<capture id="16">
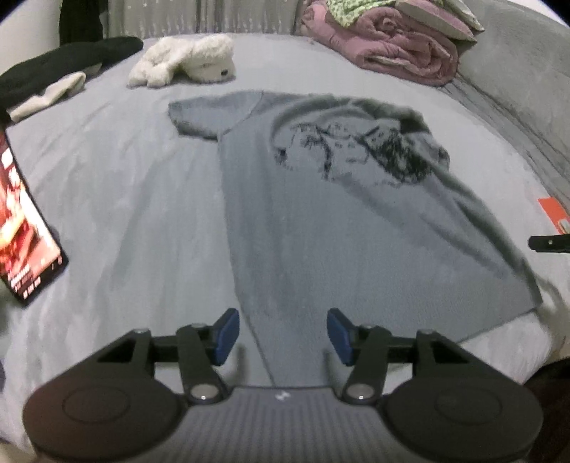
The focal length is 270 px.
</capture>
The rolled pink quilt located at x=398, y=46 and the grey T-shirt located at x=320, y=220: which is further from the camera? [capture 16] Of the rolled pink quilt located at x=398, y=46 and the grey T-shirt located at x=320, y=220, the camera is farther from the rolled pink quilt.
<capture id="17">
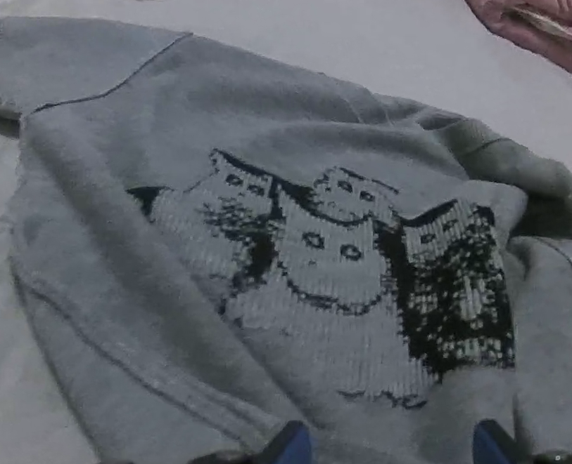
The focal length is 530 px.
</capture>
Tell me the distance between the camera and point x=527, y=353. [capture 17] The range from the camera to point x=527, y=353 is 25.0 centimetres.
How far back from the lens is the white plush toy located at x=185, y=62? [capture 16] The distance between the lens and the white plush toy located at x=185, y=62 is 44.1 centimetres.
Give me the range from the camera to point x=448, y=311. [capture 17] The depth of point x=448, y=311 is 25.1 centimetres.
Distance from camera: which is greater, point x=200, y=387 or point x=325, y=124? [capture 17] Measured from the camera, the farther of point x=200, y=387 and point x=325, y=124 is point x=325, y=124.
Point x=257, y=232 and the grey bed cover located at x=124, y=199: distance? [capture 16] Taking depth into account, point x=257, y=232 and the grey bed cover located at x=124, y=199 are 15.4 centimetres apart.
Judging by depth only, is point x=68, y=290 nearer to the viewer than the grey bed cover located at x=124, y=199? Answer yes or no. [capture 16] yes
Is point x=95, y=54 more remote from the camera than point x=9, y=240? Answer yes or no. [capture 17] yes
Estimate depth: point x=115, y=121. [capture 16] The camera depth at point x=115, y=121 is 35.7 centimetres.
